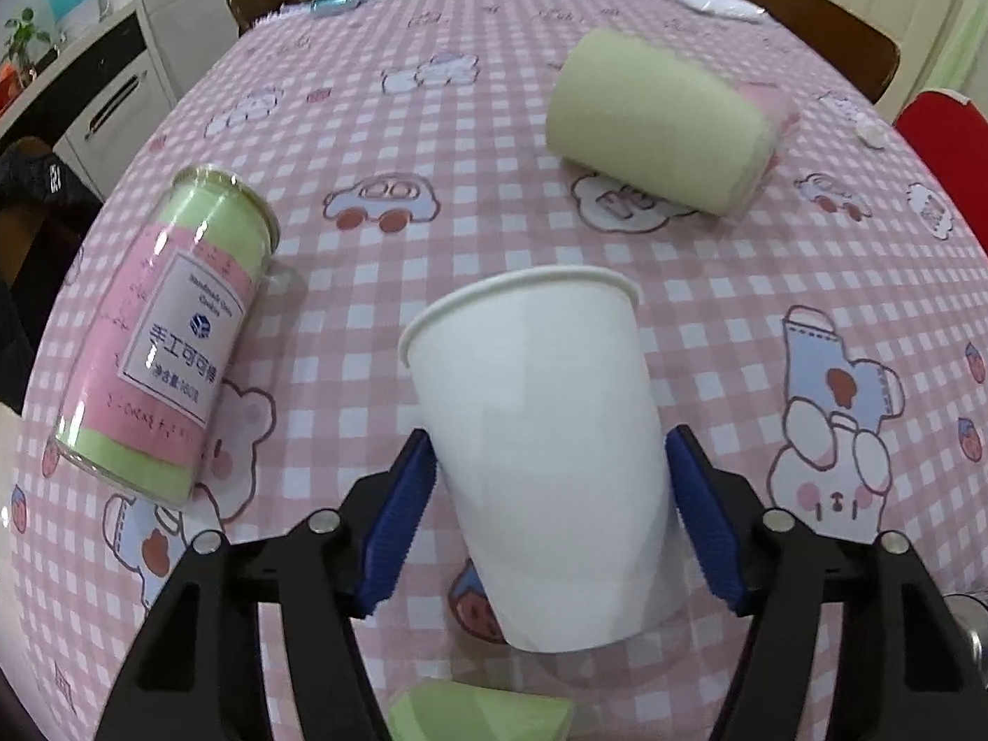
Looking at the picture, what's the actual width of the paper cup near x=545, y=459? I'd estimate 0.055 m.
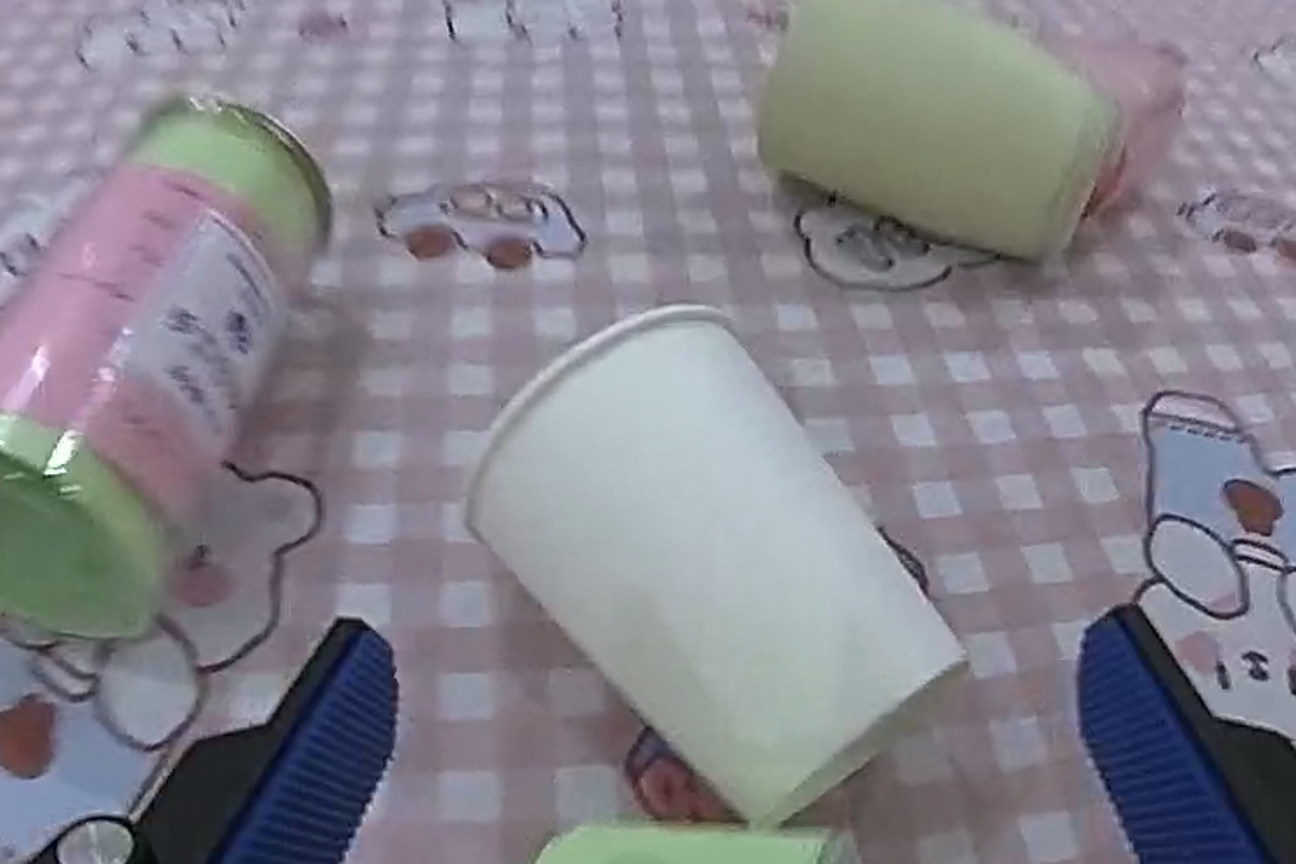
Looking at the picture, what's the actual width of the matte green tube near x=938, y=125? I'd estimate 0.072 m.
